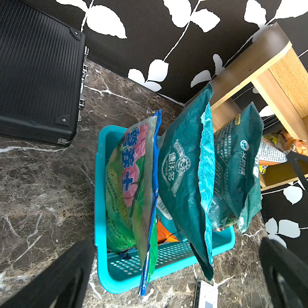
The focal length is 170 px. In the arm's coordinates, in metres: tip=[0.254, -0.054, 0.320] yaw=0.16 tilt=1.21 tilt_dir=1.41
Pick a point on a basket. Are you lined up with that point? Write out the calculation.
Basket: at (100, 203)
Spot straight below the gripper: (61, 270)
Gap right in the image ~ 0.006 m
Gap up in the image ~ 0.078 m
Image right, in the arm's axes = (cos(yaw), sin(yaw)) = (cos(0.16), sin(0.16)) = (0.987, 0.159)
Image up, in the arm's axes = (-sin(yaw), cos(yaw)) = (-0.159, 0.987)
Move = gap right * image right + gap up * image up = 0.006 * (0.987, 0.159) + 0.078 * (-0.159, 0.987) = (-0.006, 0.078) m
Target = tip + move = (0.254, -0.054) + (-0.006, 0.078) = (0.248, 0.024) m
Length of the move = sqrt((-0.006)**2 + 0.078**2) = 0.078 m
Lined up (within 0.02 m)? 0.078 >= 0.02, so no
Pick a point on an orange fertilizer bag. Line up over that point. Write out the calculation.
Orange fertilizer bag: at (272, 153)
Spot straight below the gripper: (61, 270)
Gap right in the image ~ 0.272 m
Gap up in the image ~ 0.188 m
Image right, in the arm's axes = (cos(yaw), sin(yaw)) = (cos(0.16), sin(0.16)) = (0.987, 0.159)
Image up, in the arm's axes = (-sin(yaw), cos(yaw)) = (-0.159, 0.987)
Move = gap right * image right + gap up * image up = 0.272 * (0.987, 0.159) + 0.188 * (-0.159, 0.987) = (0.239, 0.229) m
Target = tip + move = (0.254, -0.054) + (0.239, 0.229) = (0.493, 0.175) m
Length of the move = sqrt(0.239**2 + 0.229**2) = 0.331 m
Lined up before the move (within 0.02 m)? 0.331 >= 0.02, so no
